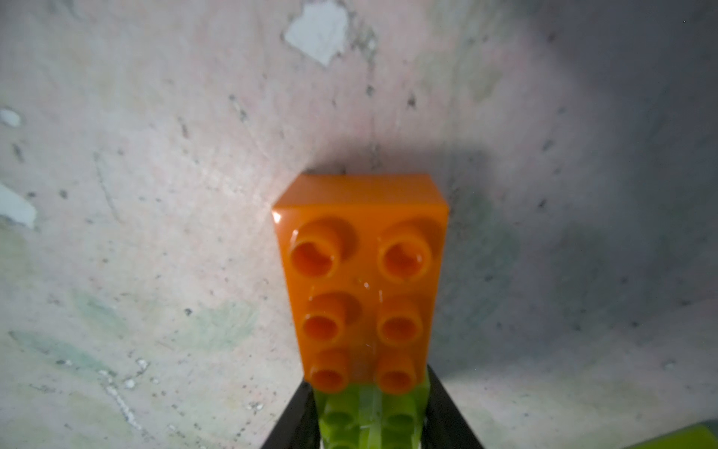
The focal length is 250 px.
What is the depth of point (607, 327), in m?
0.082
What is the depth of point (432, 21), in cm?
5.0
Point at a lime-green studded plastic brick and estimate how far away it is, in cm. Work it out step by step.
Location: (367, 418)
Opposite edges: (319, 425), (425, 411)
Span in pixels = √((425 − 319)² + (425 − 411)²) = 107 px
Real span ≈ 3.1 cm
Depth = focal length × real span ÷ span in pixels = 250 × 3.1 ÷ 107 = 7.2 cm
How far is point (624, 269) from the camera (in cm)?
7.3
